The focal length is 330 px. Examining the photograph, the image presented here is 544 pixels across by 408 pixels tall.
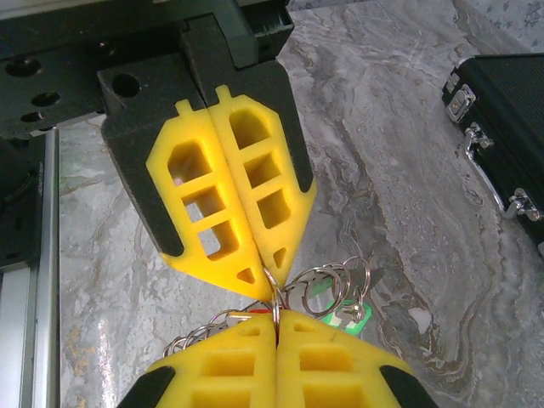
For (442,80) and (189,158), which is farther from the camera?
(442,80)

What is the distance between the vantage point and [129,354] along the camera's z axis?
0.861ft

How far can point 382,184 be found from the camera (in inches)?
14.46

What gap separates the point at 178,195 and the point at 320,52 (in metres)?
0.492

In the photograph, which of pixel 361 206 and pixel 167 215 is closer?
pixel 167 215

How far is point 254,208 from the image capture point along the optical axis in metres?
0.095

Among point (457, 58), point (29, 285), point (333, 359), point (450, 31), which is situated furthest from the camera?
point (450, 31)

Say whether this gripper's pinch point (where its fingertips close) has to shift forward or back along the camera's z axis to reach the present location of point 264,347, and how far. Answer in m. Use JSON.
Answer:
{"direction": "back", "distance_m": 0.022}

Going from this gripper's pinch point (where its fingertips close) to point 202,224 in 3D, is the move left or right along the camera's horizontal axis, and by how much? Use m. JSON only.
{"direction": "left", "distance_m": 0.020}

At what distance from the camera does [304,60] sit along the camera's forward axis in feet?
1.619

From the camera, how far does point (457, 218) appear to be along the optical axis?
346 millimetres

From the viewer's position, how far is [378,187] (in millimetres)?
366

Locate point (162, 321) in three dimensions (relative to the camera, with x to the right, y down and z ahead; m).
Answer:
(-0.093, 0.099, 0.278)

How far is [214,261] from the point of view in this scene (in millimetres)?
93

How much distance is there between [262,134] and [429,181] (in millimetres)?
329

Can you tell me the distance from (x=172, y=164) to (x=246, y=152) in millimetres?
20

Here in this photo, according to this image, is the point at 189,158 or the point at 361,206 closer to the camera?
the point at 189,158

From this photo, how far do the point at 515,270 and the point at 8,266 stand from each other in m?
0.469

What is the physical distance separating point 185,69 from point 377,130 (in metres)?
0.370

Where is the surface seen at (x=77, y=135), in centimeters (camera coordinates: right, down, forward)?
(-23.3, -8.2, 39.3)

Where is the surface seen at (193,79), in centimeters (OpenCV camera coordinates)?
(-2.0, -3.2, 8.5)

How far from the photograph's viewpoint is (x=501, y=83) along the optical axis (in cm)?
36.5

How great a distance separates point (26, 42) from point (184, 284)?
0.831 ft

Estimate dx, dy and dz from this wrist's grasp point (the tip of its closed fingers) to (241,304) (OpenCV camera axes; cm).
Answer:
(-2.8, 5.2, 19.5)

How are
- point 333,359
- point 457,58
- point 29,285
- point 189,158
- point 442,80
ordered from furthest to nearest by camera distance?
point 457,58, point 442,80, point 29,285, point 189,158, point 333,359

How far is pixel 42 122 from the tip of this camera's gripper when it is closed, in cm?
9.1

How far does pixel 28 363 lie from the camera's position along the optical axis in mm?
258
